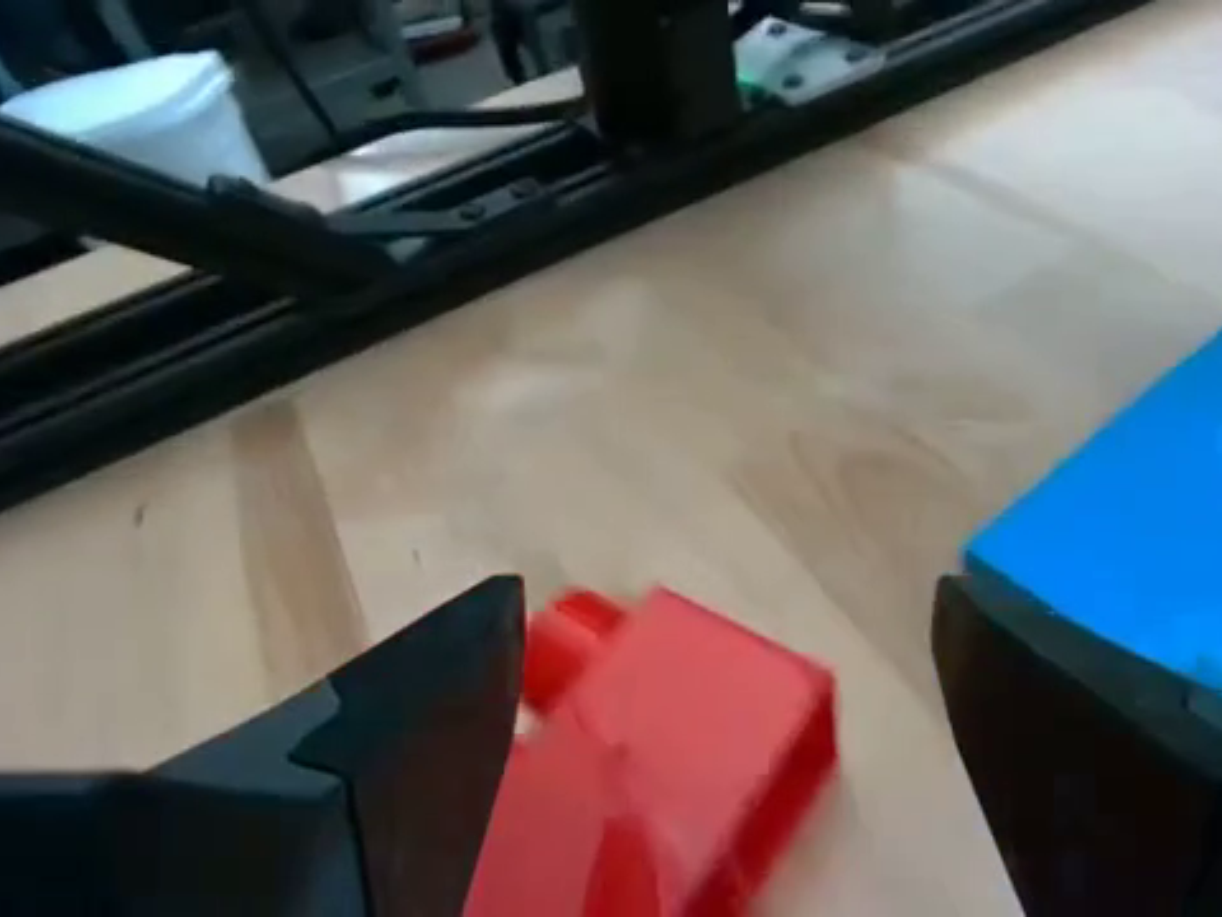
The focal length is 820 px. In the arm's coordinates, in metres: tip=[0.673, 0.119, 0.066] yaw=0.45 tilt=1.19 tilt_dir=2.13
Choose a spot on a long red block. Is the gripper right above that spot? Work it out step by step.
Long red block: pixel (660, 750)
Going straight down, the gripper lands at: (770, 725)
Gap right in the picture ~ -0.018 m
Gap up in the picture ~ -0.001 m
Picture right, in the arm's axes = (cos(yaw), sin(yaw)) = (cos(0.45), sin(0.45)) = (0.900, 0.435)
Picture up, in the arm's axes = (-sin(yaw), cos(yaw)) = (-0.435, 0.900)
Move = gap right * picture right + gap up * picture up = -0.018 * (0.900, 0.435) + (-0.001) * (-0.435, 0.900) = (-0.016, -0.009) m
Target = tip + move = (0.673, 0.119) + (-0.016, -0.009) = (0.657, 0.110) m
Length of the move = sqrt((-0.016)**2 + (-0.009)**2) = 0.018 m
Lined up (within 0.02 m)? 0.018 < 0.02, so yes
